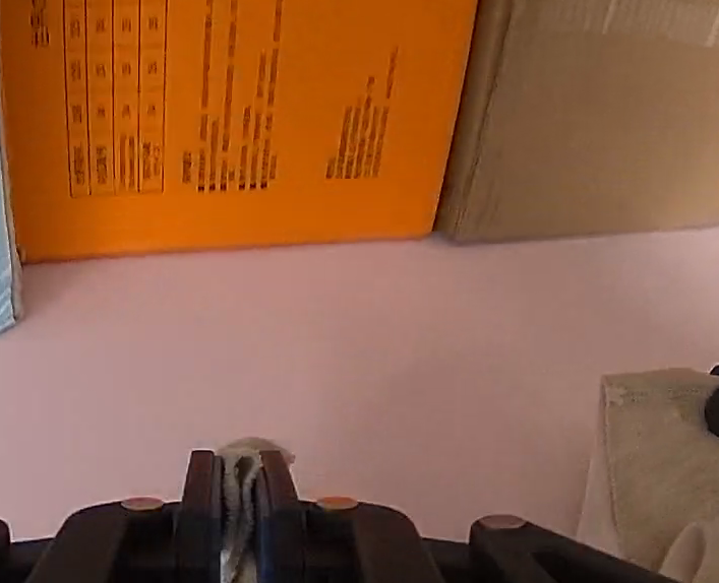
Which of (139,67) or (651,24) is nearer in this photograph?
(139,67)

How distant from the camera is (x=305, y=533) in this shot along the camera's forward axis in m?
0.108

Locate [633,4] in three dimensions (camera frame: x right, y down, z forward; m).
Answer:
(0.127, -0.126, 0.310)

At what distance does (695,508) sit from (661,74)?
0.209 metres

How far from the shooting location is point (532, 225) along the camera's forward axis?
0.373 meters

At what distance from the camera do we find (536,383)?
0.973 feet

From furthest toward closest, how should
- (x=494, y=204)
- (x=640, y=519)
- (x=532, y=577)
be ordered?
(x=494, y=204) → (x=640, y=519) → (x=532, y=577)

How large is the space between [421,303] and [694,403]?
0.130 m

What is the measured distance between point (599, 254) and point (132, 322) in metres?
0.239

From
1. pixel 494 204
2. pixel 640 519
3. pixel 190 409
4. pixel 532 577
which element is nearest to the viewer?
pixel 532 577

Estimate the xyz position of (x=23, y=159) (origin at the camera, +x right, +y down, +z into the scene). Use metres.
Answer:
(-0.132, -0.053, 0.279)

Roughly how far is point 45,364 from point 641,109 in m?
0.292

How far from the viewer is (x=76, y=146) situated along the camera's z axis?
28.4cm

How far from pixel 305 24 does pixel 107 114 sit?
86 mm

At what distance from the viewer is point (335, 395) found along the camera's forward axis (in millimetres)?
274

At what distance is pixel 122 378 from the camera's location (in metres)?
0.261

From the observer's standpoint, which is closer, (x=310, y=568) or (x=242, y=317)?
(x=310, y=568)

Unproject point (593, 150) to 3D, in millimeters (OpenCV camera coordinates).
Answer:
(115, -67, 356)

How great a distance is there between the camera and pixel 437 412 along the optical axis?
0.275m

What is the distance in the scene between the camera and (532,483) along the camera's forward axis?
25.3 cm

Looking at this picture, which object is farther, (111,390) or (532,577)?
(111,390)

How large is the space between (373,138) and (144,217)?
104mm

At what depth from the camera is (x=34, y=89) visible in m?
0.264
